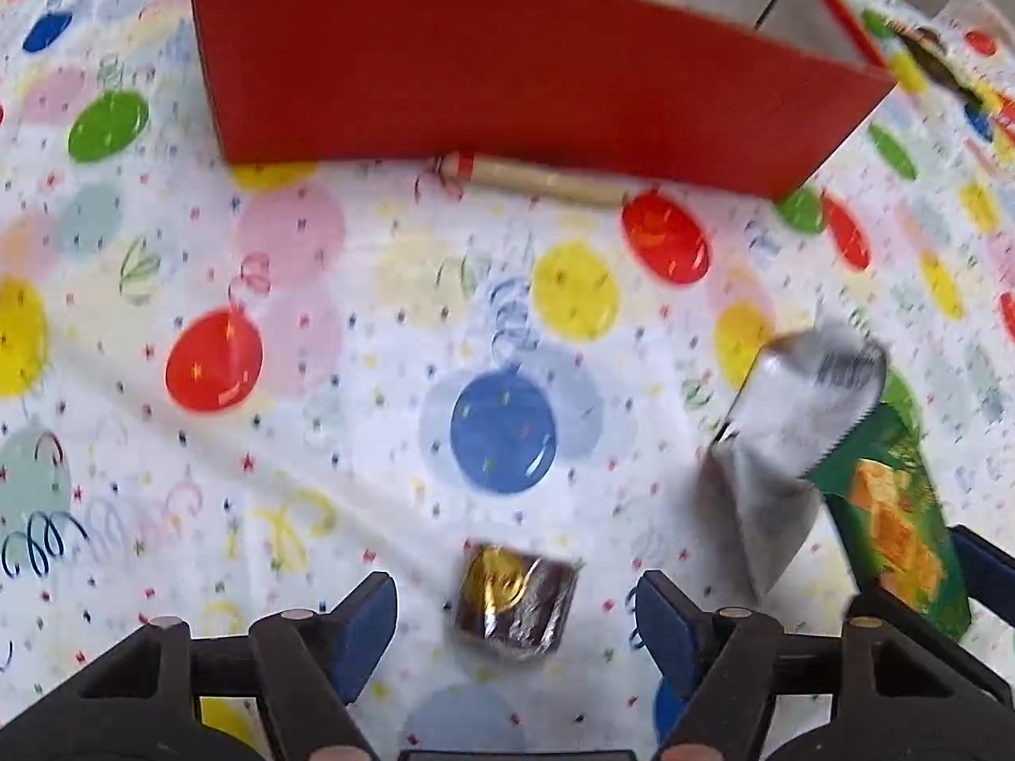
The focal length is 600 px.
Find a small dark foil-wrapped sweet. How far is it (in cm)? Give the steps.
Pixel: (512, 602)
Edges: (459, 591), (567, 615)
Size in pixels = √((567 − 459)² + (615 − 591)²) = 111 px
Physical size ≈ 3.5 cm
Depth = focal length × physical size ÷ size in pixels = 600 × 3.5 ÷ 111 = 18.9 cm
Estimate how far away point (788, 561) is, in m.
0.21
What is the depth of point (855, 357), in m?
0.21
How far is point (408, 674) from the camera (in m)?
0.18
